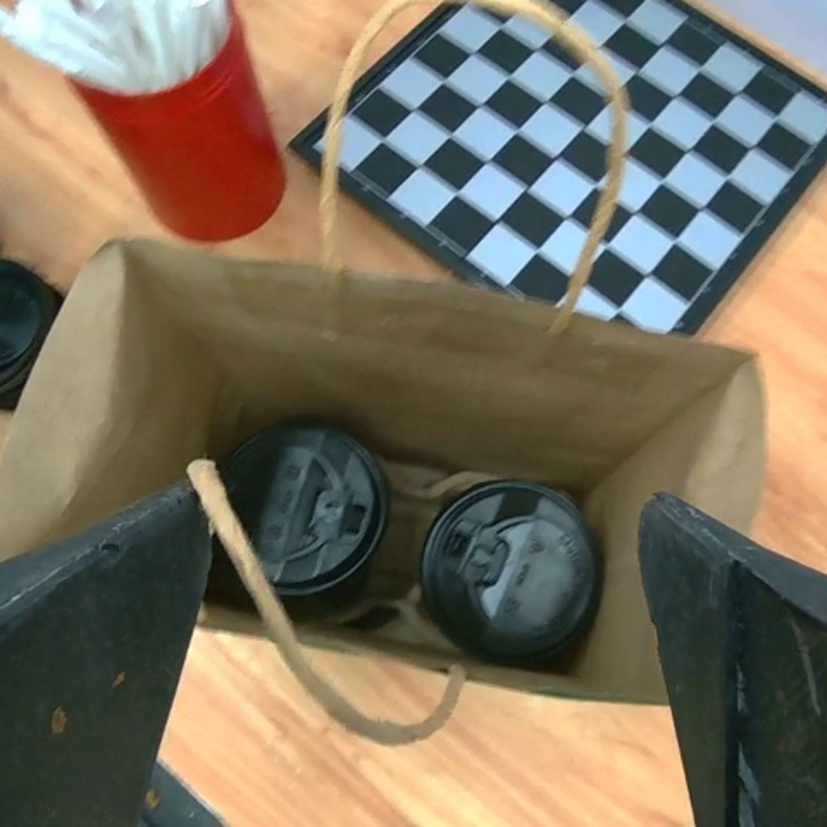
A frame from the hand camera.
how far left-right is the paper bag seen at (209, 345) relative to the hand
Measure in centimeters.
9.4 centimetres to the left
State the lateral offset of the black lid seen at (507, 564) with respect to the gripper tips. Measure in centimeters.
3.2 centimetres to the right
What's the approach distance from the fingertips to the black lid seen at (507, 564) in centimeters?
Around 8.9 centimetres
Compute the distance along the gripper's forward axis from the finger tips to the paper bag seen at (209, 345). Measure in centimeters.
Around 13.0 centimetres
